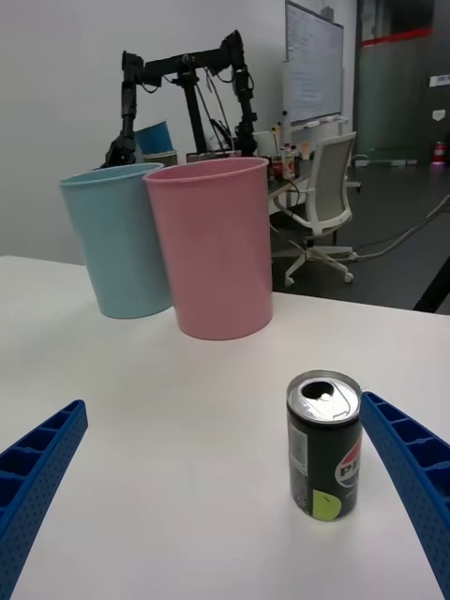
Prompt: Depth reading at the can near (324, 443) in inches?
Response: 9.3

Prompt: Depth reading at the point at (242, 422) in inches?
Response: 14.8

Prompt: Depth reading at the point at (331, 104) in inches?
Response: 165.6

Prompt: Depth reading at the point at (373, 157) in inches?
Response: 256.8

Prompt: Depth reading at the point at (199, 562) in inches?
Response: 10.2

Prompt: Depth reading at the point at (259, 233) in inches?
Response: 18.5

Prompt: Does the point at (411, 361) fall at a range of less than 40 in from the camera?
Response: yes

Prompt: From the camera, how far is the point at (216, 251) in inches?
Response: 17.8

